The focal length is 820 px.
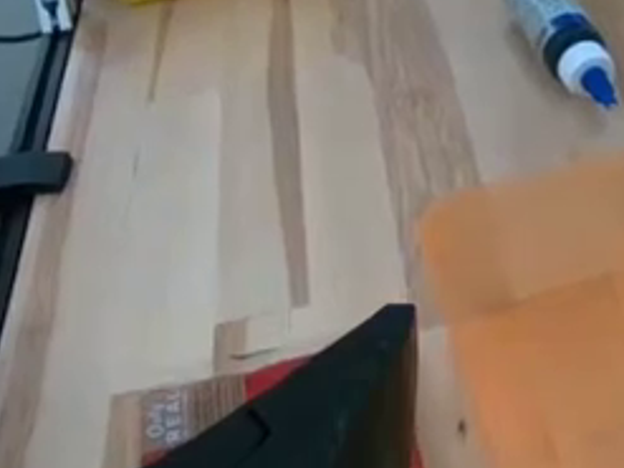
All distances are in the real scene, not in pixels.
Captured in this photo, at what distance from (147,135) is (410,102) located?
5.90 inches

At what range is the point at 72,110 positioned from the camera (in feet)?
1.714

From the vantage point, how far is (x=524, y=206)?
31.6 centimetres

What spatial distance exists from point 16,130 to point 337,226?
0.220 metres

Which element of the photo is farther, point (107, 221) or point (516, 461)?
point (107, 221)

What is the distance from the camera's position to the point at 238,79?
0.507 metres

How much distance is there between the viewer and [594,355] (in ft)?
1.070

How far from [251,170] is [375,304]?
0.388ft

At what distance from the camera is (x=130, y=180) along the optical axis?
467 millimetres

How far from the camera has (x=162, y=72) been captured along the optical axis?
1.736 feet

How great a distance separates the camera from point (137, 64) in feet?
1.769

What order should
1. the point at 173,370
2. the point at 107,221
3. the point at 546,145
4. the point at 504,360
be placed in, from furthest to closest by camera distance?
the point at 107,221
the point at 546,145
the point at 173,370
the point at 504,360

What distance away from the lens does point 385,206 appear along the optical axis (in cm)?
41.2

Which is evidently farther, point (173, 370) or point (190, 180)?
point (190, 180)

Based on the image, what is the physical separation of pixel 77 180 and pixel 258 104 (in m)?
0.105

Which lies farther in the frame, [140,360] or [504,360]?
[140,360]

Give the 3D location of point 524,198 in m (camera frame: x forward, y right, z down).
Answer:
(0.314, 0.084, -0.014)

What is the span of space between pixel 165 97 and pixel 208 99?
28mm

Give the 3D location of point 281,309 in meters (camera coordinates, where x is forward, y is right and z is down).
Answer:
(0.384, -0.012, 0.034)

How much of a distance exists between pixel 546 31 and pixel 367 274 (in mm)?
165

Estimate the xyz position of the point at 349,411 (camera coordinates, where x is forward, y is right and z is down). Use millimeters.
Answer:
(76, 4, 16)

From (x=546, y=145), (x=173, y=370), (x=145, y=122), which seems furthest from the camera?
(x=145, y=122)

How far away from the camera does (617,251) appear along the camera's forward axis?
1.124 ft
